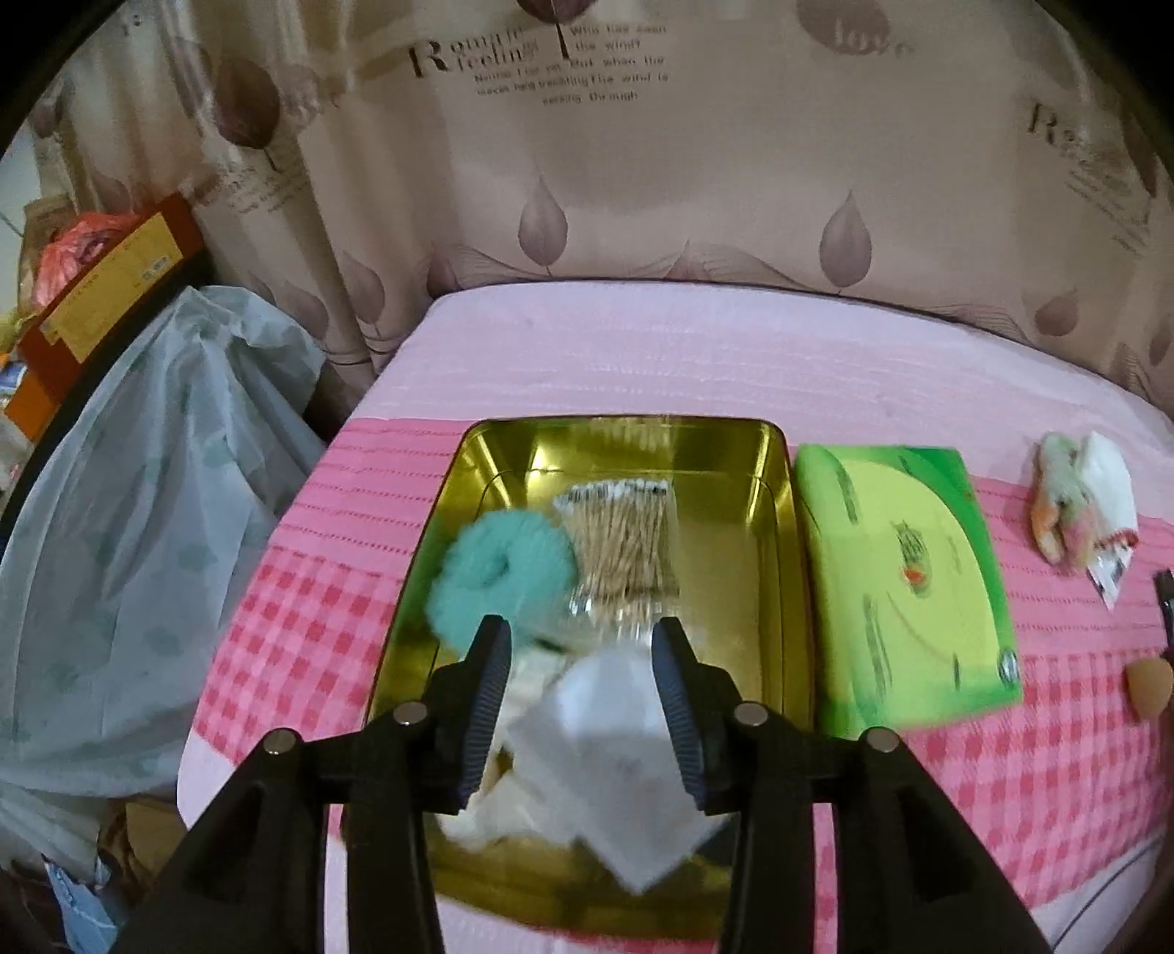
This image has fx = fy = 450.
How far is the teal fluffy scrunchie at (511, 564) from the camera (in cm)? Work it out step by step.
Physical size ≈ 8.1 cm
Edges: (445, 643), (551, 523)
Apparent size = √((551 - 445)² + (643 - 523)²) = 160 px
Depth = focal length · physical size / apparent size = 450 · 8.1 / 160 = 22.8 cm
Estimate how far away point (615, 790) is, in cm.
12.5
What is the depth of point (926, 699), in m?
0.113
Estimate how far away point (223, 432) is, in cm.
52.1
